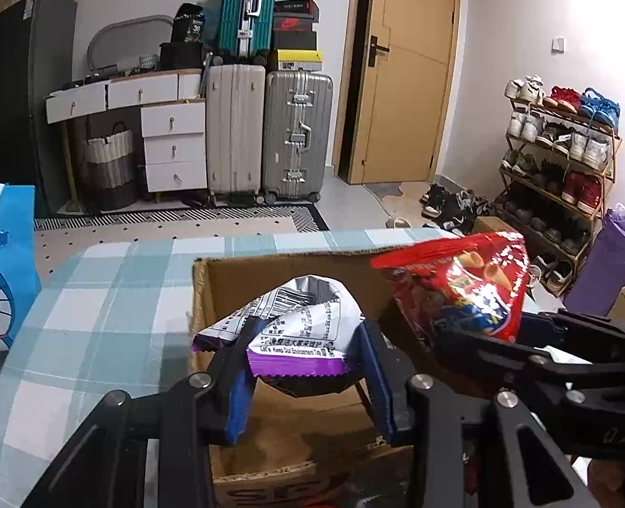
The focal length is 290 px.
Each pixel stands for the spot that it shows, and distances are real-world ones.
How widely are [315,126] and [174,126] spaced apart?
0.950 metres

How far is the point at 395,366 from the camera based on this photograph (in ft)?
0.275

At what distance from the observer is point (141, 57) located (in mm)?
1492

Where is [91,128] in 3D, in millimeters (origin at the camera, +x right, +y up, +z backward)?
(-1745, 986, -1667)

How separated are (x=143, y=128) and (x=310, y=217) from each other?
51.56 inches

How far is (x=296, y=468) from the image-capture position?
117 mm

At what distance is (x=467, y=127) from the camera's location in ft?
7.696

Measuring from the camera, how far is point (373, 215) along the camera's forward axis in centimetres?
205.3

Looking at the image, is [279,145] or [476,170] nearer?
[279,145]

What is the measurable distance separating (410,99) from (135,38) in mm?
2352

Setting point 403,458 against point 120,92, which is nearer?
point 403,458

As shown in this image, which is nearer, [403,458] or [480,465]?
[480,465]

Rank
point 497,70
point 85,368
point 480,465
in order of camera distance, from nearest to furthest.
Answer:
point 480,465
point 85,368
point 497,70

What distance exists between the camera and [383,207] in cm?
217.7

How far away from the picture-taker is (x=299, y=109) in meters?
1.752

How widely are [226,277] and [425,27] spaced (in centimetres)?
284.1

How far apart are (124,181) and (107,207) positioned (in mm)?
236

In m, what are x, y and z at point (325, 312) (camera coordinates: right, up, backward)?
(0.005, -0.022, -0.112)

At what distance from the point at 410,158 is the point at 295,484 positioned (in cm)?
288.3

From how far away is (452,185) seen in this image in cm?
264.7

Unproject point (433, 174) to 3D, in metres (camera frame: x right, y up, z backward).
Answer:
(1.272, 0.838, -2.824)

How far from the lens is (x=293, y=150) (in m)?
1.901

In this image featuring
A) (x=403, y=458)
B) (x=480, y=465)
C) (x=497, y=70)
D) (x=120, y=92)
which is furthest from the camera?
(x=497, y=70)
